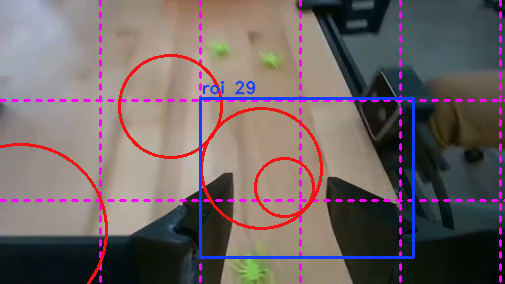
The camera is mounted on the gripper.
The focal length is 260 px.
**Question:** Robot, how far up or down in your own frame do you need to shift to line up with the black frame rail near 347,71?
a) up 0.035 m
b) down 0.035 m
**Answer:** a

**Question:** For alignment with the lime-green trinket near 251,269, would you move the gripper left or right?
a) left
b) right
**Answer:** a

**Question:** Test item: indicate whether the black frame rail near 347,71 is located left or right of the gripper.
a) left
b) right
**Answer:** b

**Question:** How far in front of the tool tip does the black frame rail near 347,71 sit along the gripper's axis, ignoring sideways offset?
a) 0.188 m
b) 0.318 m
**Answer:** a

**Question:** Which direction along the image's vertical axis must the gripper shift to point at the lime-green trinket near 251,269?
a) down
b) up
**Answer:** a

